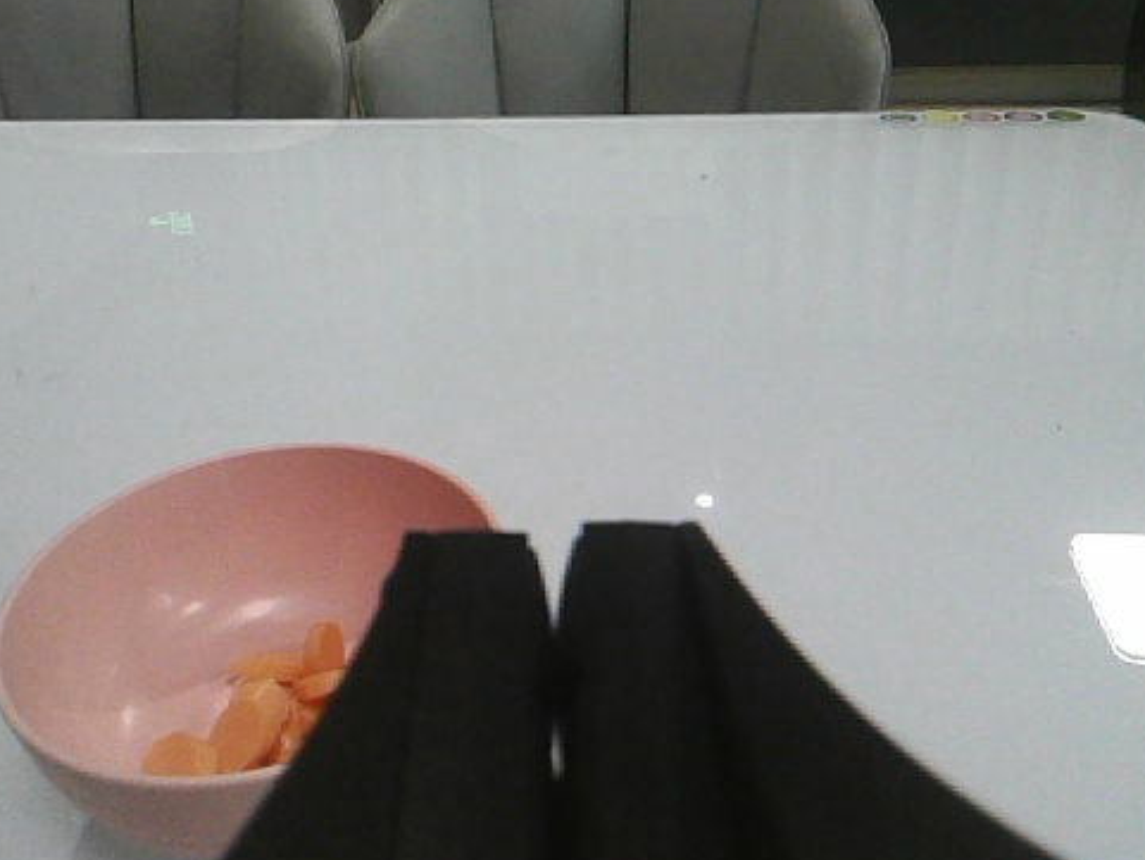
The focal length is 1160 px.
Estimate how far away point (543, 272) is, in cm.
62.6
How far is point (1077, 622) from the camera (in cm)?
37.7
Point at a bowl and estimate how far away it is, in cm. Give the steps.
Position in the image: (213, 563)
Opposite edges: (59, 787), (342, 446)
Span in the image = sqrt((342 - 59)**2 + (787 - 446)**2) = 443 px
Physical span ~ 13.3 cm
Distance = focal length * physical span / span in the image = 1160 * 13.3 / 443 = 34.8 cm
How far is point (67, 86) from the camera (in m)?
1.15
